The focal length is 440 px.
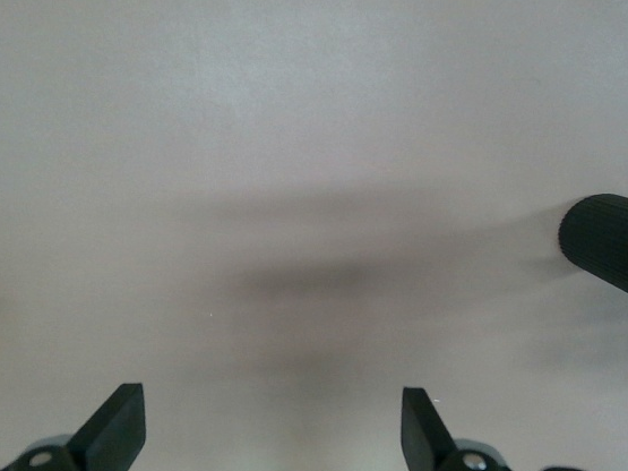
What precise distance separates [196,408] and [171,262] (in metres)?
0.203

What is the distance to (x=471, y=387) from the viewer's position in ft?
1.921

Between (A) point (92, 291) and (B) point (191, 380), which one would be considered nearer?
(A) point (92, 291)

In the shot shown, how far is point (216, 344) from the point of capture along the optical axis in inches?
21.63

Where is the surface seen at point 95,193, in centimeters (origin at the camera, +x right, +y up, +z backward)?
(-24.9, 4.8, -49.3)

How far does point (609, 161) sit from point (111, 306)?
2.035 feet

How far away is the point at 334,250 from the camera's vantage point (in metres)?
0.527

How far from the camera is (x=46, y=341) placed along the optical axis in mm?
536

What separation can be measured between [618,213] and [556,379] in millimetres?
250

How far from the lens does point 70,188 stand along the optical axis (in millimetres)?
490

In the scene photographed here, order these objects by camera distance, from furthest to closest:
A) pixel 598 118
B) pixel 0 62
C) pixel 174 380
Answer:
pixel 174 380 → pixel 598 118 → pixel 0 62

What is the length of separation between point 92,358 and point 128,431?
474 millimetres

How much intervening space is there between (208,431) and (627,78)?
2.186 ft

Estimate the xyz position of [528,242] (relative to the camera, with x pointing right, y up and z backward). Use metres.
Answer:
(0.263, -0.009, -0.538)

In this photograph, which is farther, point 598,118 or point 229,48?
point 598,118

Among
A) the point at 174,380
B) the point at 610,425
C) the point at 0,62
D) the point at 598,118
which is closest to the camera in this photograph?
the point at 0,62

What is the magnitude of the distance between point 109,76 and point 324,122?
23.6 centimetres

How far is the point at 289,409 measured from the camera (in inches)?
22.82

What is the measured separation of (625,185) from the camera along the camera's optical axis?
20.70 inches

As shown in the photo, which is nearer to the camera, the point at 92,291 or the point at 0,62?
the point at 0,62

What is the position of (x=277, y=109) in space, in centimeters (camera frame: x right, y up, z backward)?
(-4.0, 13.9, -48.1)

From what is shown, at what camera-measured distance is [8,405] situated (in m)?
0.556

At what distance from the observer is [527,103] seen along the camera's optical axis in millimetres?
494
